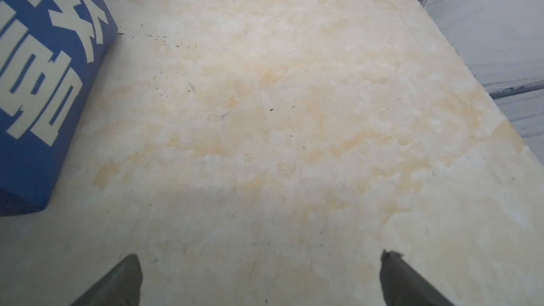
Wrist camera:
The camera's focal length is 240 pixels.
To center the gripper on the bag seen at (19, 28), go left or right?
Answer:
Left.
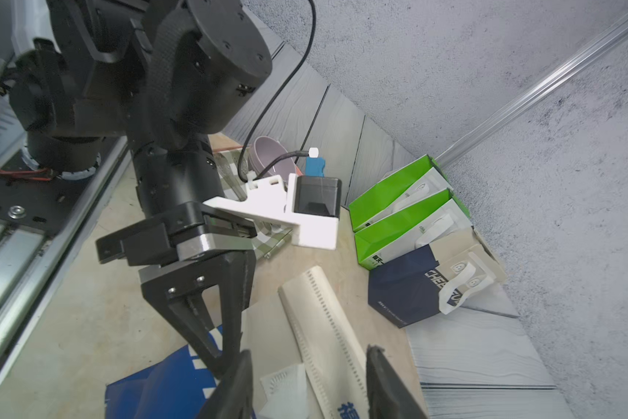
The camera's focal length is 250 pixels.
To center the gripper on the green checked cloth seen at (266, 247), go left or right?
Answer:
Left.
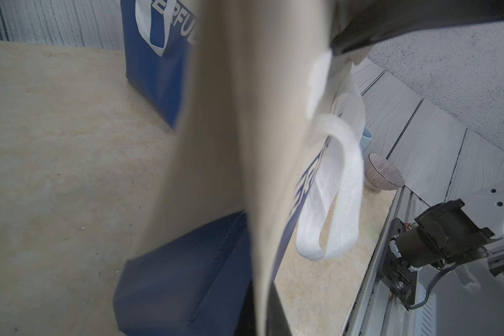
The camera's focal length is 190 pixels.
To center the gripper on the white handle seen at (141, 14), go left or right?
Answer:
Left.
